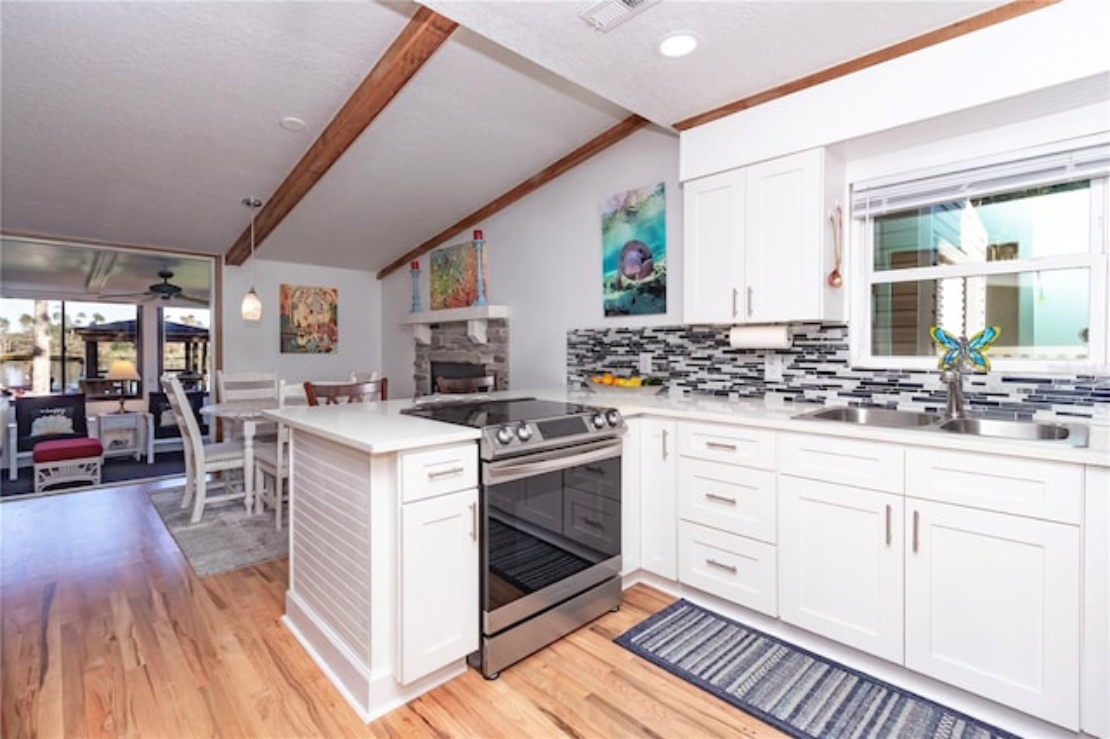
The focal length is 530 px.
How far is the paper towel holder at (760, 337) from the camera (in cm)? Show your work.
Edges: (728, 337), (792, 337)
Actual size ≈ 30.7 cm
Size in the image = 792 - 728 = 64 px
Distance from the camera = focal length * actual size / size in the image = 530 * 30.7 / 64 = 254.2 cm
